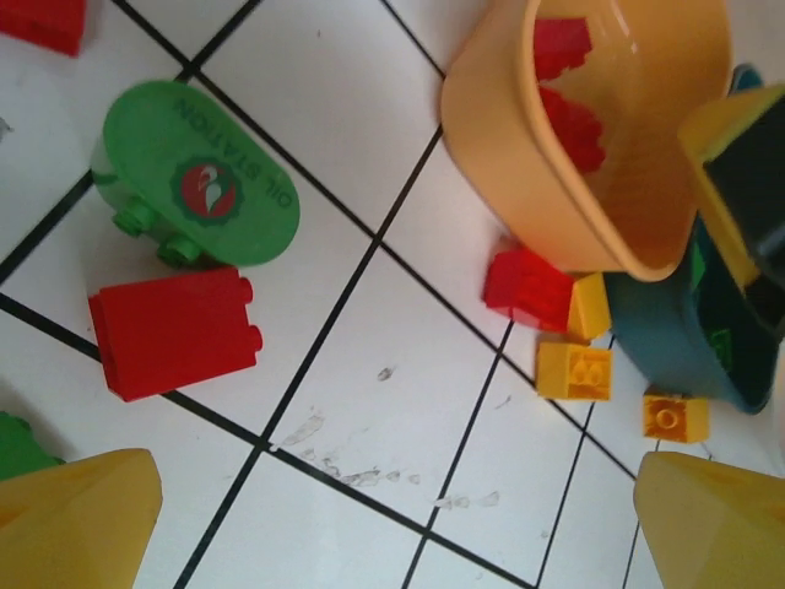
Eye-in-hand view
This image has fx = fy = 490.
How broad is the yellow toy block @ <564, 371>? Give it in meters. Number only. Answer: 0.032
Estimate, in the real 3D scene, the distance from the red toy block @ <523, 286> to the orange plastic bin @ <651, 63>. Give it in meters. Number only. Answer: 0.243
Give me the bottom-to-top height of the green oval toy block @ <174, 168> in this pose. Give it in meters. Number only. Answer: 0.032
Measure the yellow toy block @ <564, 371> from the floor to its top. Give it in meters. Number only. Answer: 0.023
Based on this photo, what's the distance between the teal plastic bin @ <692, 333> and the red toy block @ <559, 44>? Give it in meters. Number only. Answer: 0.178
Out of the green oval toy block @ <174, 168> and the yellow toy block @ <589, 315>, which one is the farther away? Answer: yellow toy block
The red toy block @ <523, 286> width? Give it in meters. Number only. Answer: 0.035
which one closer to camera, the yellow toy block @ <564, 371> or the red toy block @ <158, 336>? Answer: red toy block
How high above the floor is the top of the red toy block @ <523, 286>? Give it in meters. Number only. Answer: 0.023
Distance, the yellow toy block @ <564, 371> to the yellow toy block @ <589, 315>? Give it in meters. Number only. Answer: 0.049
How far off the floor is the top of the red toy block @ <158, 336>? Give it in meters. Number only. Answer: 0.032
